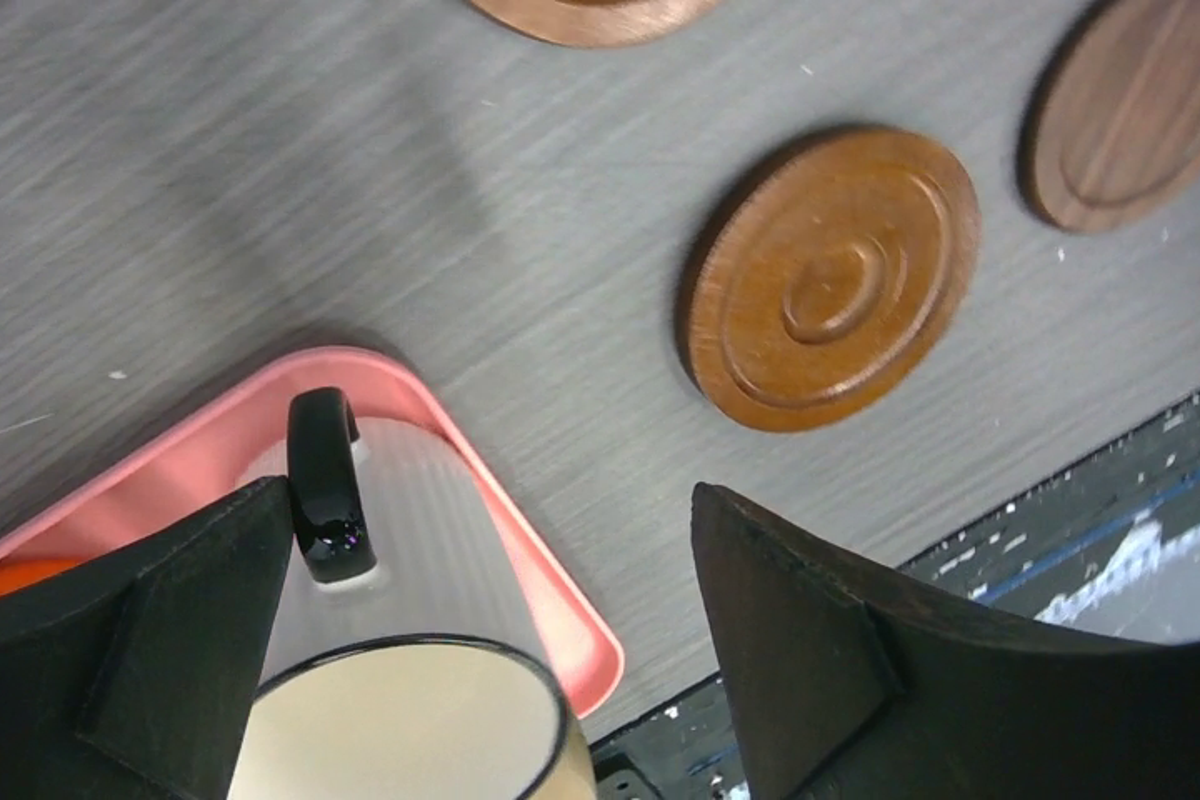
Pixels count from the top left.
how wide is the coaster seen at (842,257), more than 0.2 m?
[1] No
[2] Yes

1

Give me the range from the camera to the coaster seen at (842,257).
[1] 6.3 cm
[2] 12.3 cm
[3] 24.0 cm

3

